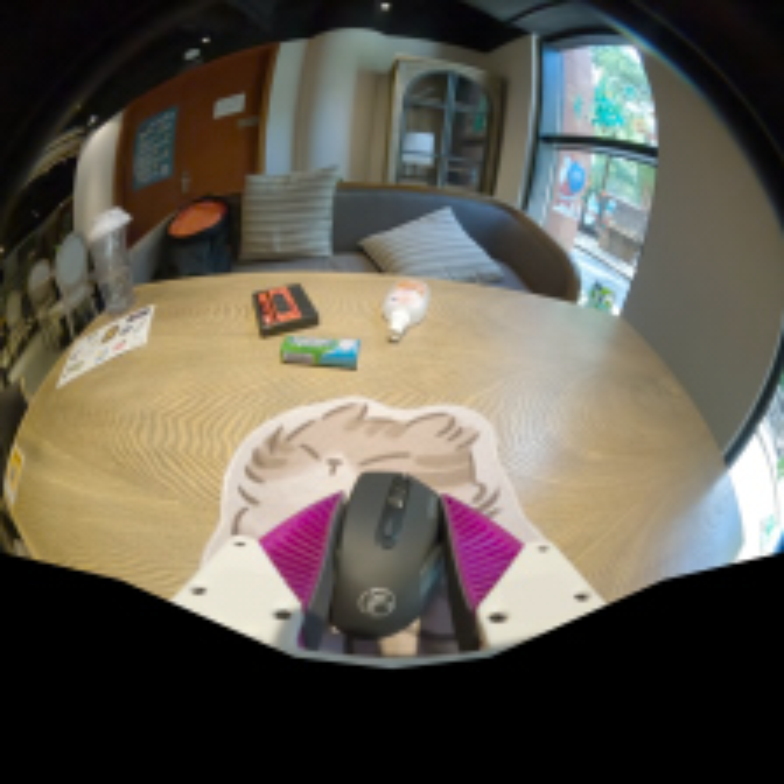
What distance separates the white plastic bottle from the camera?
40.6 centimeters
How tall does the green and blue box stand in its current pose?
2.1 centimeters
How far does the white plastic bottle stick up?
2.6 centimeters
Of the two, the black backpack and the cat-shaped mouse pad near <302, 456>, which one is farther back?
the black backpack
